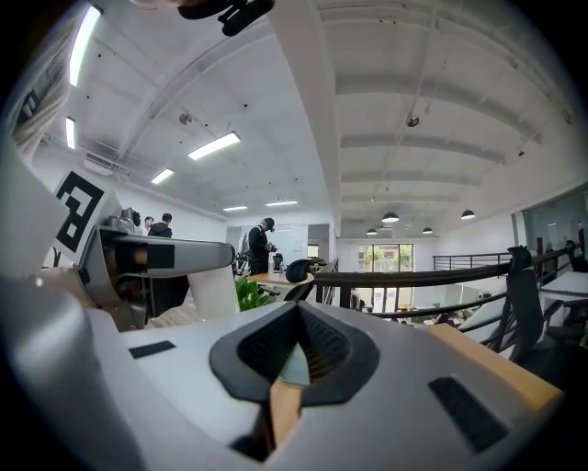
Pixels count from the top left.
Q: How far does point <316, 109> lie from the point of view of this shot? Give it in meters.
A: about 0.831 m
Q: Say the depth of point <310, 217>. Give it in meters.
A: about 5.787 m
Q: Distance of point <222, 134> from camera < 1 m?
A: no
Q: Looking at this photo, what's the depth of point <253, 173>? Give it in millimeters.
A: about 4354 mm
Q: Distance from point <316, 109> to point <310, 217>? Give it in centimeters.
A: about 498.3 cm
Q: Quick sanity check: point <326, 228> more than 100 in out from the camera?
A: yes
